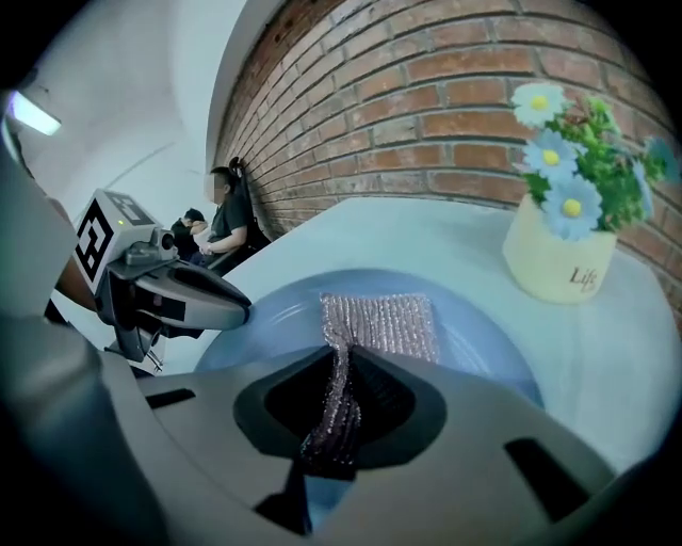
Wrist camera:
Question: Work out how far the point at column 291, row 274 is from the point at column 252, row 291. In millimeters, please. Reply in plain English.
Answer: From the point at column 291, row 274 to the point at column 252, row 291 it is 72 mm.

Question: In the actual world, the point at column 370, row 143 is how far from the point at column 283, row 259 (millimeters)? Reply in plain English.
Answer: The estimated distance from the point at column 283, row 259 to the point at column 370, row 143 is 344 mm.

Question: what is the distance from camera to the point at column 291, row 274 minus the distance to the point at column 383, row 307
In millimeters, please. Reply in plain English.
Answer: Relative to the camera, the point at column 291, row 274 is deeper than the point at column 383, row 307 by 119 mm.

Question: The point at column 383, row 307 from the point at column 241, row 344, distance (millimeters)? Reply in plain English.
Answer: Between the point at column 383, row 307 and the point at column 241, row 344, the distance is 138 mm.

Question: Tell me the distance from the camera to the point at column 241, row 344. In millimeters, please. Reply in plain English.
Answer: The camera is separated from the point at column 241, row 344 by 135 mm.

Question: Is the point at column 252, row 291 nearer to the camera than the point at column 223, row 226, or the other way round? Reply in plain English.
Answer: Between the point at column 223, row 226 and the point at column 252, row 291, the one that comes first in depth is the point at column 252, row 291.

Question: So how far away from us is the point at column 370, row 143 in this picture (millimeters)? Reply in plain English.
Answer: The distance from the camera to the point at column 370, row 143 is 339 mm.

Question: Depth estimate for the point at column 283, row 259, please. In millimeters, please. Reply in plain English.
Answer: The estimated depth of the point at column 283, row 259 from the camera is 286 mm.

